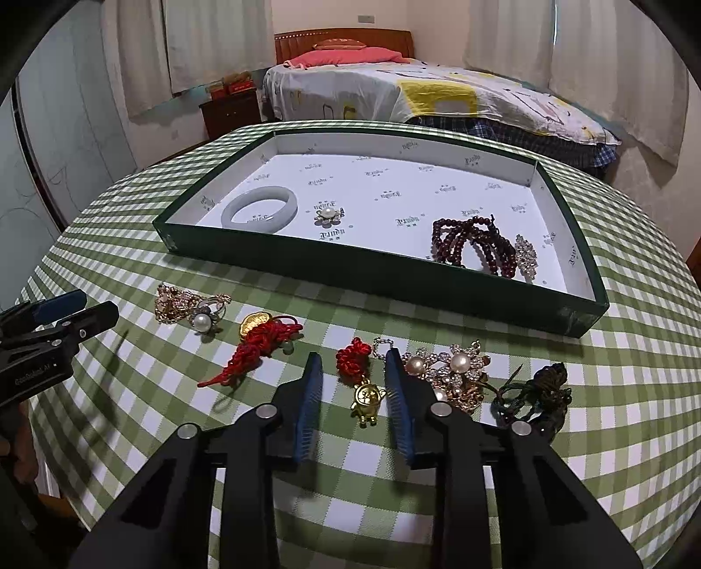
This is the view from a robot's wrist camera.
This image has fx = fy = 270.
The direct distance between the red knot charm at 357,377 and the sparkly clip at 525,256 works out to 145 millimeters.
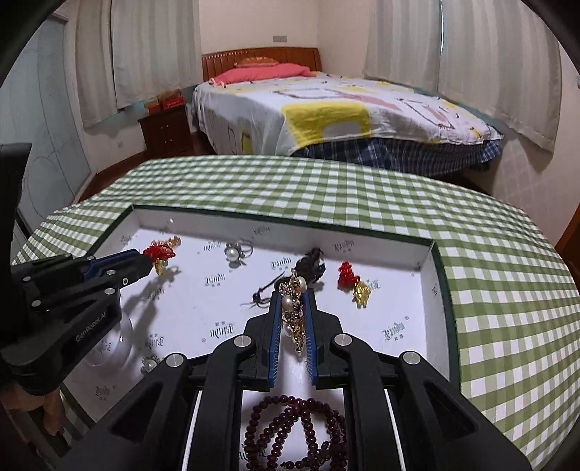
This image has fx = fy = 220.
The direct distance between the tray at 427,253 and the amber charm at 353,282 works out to 71 millimeters.
